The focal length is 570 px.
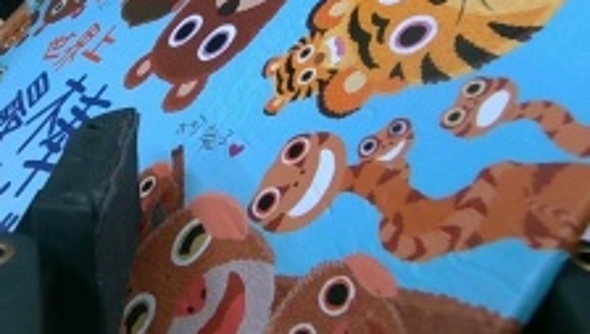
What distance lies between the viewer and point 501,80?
78mm

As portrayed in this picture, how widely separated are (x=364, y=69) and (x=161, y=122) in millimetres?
52

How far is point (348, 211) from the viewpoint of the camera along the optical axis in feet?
0.256

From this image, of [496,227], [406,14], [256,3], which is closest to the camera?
[496,227]

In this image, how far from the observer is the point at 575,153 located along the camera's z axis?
6.7 centimetres

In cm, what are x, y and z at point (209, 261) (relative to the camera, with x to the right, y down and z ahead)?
(-1.3, 1.4, 8.7)

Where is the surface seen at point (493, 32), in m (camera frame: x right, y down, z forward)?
(0.027, -0.019, 0.083)

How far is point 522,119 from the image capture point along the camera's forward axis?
0.073 m

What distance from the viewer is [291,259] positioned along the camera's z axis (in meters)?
0.079

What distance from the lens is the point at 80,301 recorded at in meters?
0.070

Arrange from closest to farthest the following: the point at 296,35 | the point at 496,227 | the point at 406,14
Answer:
the point at 496,227
the point at 406,14
the point at 296,35

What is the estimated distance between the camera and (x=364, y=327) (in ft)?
0.224

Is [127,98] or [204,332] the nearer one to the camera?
[204,332]

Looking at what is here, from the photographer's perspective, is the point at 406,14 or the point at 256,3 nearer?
the point at 406,14

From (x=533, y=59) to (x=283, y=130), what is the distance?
0.122ft

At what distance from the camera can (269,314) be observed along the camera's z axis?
7.6cm

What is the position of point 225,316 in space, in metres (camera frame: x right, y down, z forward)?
(-0.010, 0.021, 0.080)

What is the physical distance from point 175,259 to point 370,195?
0.033 metres

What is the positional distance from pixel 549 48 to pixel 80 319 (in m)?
0.069

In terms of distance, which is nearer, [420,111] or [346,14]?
[420,111]

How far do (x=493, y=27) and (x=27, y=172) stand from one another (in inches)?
4.97

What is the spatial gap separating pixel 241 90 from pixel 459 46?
43mm

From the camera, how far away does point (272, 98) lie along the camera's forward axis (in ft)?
0.333
